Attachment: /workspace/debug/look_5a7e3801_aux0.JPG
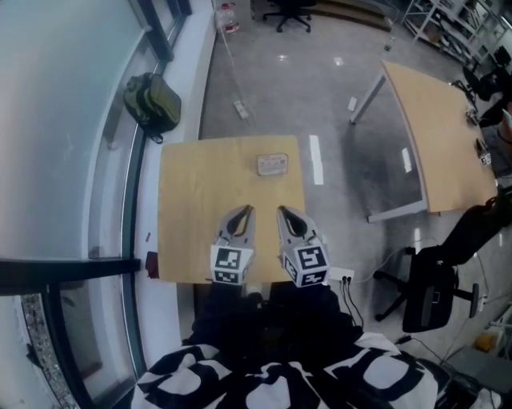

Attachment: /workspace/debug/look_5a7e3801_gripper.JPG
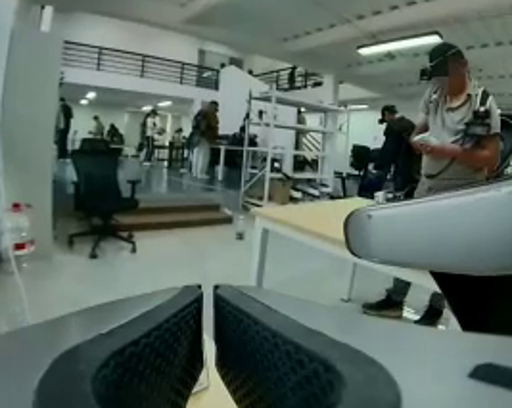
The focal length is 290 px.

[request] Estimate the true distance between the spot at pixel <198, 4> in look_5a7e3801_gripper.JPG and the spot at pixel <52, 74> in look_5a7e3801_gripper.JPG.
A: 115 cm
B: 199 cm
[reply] B
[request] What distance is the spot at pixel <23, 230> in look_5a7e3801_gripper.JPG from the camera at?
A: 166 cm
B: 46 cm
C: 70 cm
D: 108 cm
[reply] A
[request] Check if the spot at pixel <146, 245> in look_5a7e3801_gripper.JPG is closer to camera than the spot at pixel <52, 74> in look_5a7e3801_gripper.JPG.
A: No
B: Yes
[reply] A
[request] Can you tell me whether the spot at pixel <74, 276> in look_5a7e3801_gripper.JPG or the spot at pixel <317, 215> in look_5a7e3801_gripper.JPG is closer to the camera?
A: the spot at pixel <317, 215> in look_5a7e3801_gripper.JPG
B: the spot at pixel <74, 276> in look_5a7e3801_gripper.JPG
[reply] A
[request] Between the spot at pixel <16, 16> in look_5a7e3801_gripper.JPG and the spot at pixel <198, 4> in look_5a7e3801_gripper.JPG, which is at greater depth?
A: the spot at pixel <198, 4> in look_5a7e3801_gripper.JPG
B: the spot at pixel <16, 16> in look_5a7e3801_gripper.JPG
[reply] A
